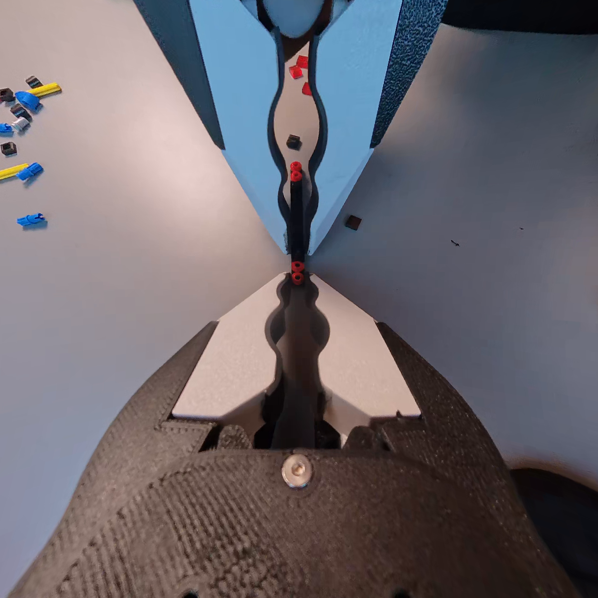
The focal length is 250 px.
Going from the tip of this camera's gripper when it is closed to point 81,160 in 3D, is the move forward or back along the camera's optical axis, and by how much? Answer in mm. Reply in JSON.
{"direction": "forward", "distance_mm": 28}

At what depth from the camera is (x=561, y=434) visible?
132 millimetres

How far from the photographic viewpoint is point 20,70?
203 mm

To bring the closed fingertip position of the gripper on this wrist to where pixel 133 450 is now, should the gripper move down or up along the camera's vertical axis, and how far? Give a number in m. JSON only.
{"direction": "down", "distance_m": 0.049}

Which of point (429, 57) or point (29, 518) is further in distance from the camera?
point (429, 57)

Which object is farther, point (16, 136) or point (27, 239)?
point (16, 136)

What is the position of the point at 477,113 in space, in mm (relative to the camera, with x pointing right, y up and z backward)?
(134, 139, -188)

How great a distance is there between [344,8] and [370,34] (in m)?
0.011

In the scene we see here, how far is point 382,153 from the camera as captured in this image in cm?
18.0

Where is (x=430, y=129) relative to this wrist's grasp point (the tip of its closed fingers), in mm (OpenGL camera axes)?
(97, 111, -33)

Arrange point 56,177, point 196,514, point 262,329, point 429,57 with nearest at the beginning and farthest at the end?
1. point 196,514
2. point 262,329
3. point 56,177
4. point 429,57

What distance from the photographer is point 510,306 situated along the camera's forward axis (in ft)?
0.493

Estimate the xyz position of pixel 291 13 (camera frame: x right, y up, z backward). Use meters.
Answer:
(-0.003, 0.106, -0.093)

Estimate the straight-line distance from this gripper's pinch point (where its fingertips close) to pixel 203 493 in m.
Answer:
0.119

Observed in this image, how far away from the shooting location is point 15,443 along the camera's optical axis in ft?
0.436

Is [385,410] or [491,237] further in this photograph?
[491,237]

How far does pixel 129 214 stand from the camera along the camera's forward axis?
6.65 inches

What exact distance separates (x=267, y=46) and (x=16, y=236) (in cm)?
19.9

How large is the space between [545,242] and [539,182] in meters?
0.046

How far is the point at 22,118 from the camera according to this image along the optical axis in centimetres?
18.5

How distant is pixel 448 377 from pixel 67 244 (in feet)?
0.815

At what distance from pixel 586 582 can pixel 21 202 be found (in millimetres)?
361

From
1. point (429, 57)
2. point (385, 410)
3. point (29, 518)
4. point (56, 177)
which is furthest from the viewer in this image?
point (429, 57)

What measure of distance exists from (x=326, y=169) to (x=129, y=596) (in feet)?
0.423

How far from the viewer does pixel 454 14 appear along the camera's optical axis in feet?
0.680

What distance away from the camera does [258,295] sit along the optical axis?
112mm

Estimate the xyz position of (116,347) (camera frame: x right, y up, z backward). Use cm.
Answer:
(-10.6, -2.8, -14.6)
